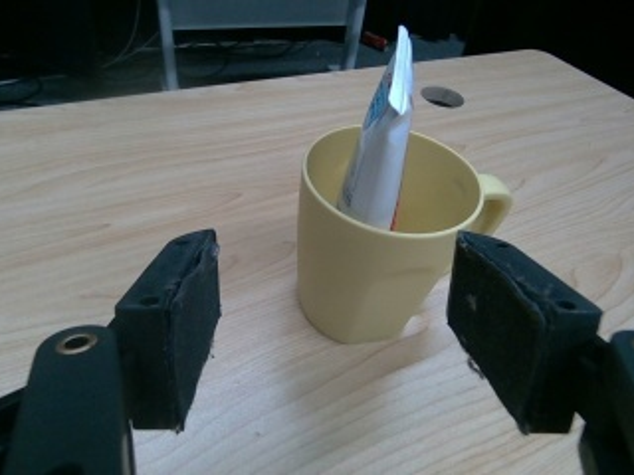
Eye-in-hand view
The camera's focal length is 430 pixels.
Question: distance from camera to the yellow mug seen at (383, 246)?
Answer: 18cm

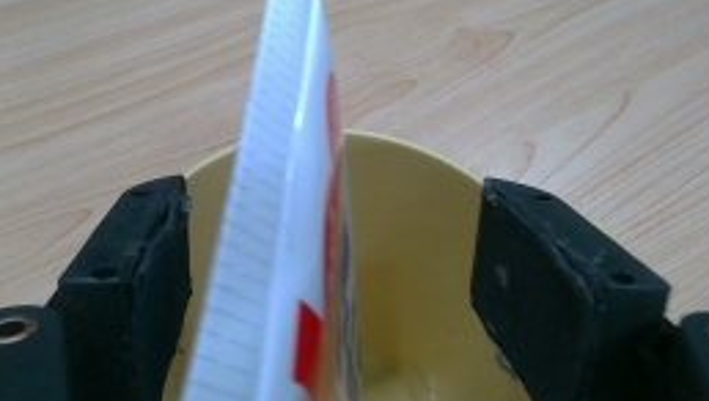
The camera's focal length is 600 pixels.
Question: distance from camera to the point at (652, 399)?
Answer: 7cm

